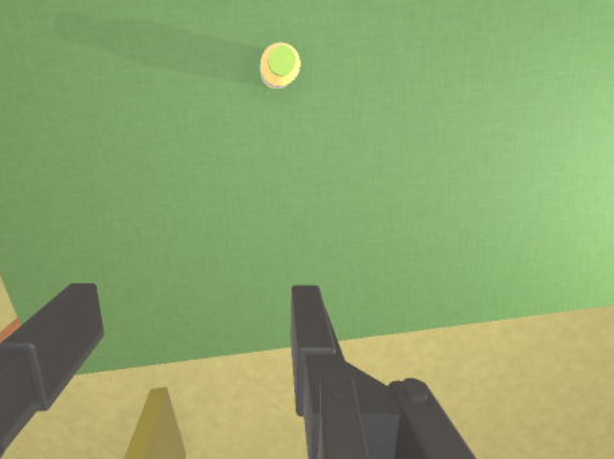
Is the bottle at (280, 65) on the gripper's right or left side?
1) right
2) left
1) right

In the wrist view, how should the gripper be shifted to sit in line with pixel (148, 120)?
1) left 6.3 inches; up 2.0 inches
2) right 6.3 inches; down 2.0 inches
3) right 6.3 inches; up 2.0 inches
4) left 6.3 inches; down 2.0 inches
1) left 6.3 inches; up 2.0 inches

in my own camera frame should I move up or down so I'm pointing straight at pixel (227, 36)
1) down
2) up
2) up

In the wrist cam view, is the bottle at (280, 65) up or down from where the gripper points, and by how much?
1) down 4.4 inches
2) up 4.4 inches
2) up 4.4 inches

